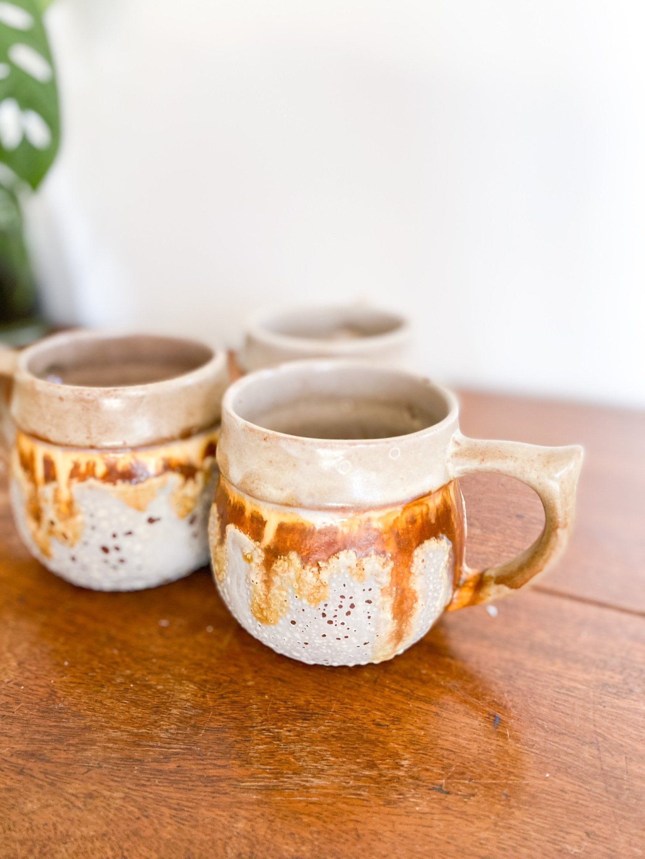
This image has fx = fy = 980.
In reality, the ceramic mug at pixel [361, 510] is 11.7 cm wide.
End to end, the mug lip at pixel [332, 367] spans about 8.3 cm.
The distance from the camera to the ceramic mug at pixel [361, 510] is 30.9 cm.
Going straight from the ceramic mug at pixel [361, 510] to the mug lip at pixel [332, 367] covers 8.3 cm.
